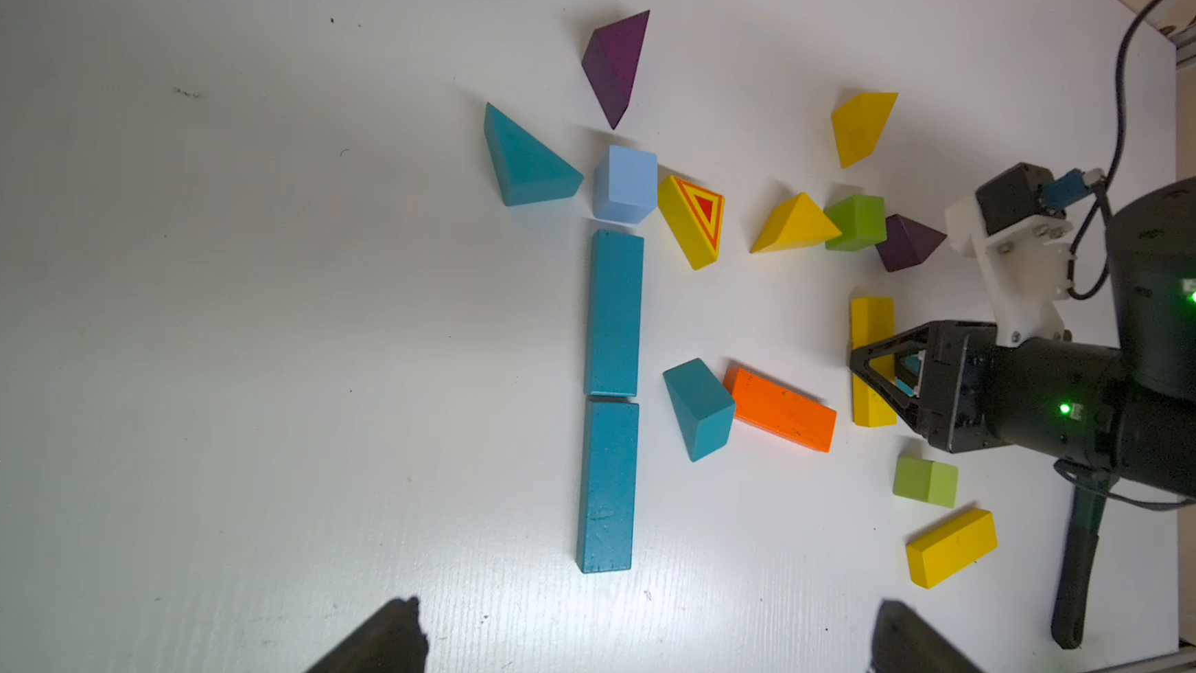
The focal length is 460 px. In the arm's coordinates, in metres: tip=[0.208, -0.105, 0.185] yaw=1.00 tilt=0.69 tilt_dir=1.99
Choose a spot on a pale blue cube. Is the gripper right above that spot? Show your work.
Pale blue cube: at (628, 169)
Where the gripper would land: (517, 489)
Gap right in the image: about 0.051 m
Gap up in the image: about 0.166 m
Image right, in the arm's axes = (cos(yaw), sin(yaw)) = (cos(1.00), sin(1.00)) = (0.540, 0.841)
Image up, in the arm's axes = (-sin(yaw), cos(yaw)) = (-0.841, 0.540)
Move = gap right * image right + gap up * image up = 0.051 * (0.540, 0.841) + 0.166 * (-0.841, 0.540) = (-0.112, 0.133) m
Goal = tip + move = (0.208, -0.105) + (-0.112, 0.133) = (0.096, 0.028) m
Distance to move = sqrt((-0.112)^2 + 0.133^2) = 0.174 m
Lined up (within 0.02 m)? 0.174 >= 0.02, so no
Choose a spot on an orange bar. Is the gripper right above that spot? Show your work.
Orange bar: at (769, 406)
Where the gripper would land: (517, 489)
Gap right in the image: about 0.161 m
Gap up in the image: about 0.042 m
Image right, in the arm's axes = (cos(yaw), sin(yaw)) = (cos(1.00), sin(1.00)) = (0.540, 0.841)
Image up, in the arm's axes = (-sin(yaw), cos(yaw)) = (-0.841, 0.540)
Move = gap right * image right + gap up * image up = 0.161 * (0.540, 0.841) + 0.042 * (-0.841, 0.540) = (0.052, 0.158) m
Goal = tip + move = (0.208, -0.105) + (0.052, 0.158) = (0.260, 0.053) m
Distance to move = sqrt(0.052^2 + 0.158^2) = 0.166 m
Lined up (within 0.02 m)? 0.166 >= 0.02, so no
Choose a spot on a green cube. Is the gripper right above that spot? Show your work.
Green cube: at (925, 481)
Where the gripper would land: (517, 489)
Gap right in the image: about 0.292 m
Gap up in the image: about -0.011 m
Image right, in the arm's axes = (cos(yaw), sin(yaw)) = (cos(1.00), sin(1.00)) = (0.540, 0.841)
Image up, in the arm's axes = (-sin(yaw), cos(yaw)) = (-0.841, 0.540)
Move = gap right * image right + gap up * image up = 0.292 * (0.540, 0.841) + (-0.011) * (-0.841, 0.540) = (0.167, 0.240) m
Goal = tip + move = (0.208, -0.105) + (0.167, 0.240) = (0.375, 0.135) m
Distance to move = sqrt(0.167^2 + 0.240^2) = 0.292 m
Lined up (within 0.02 m)? 0.292 >= 0.02, so no
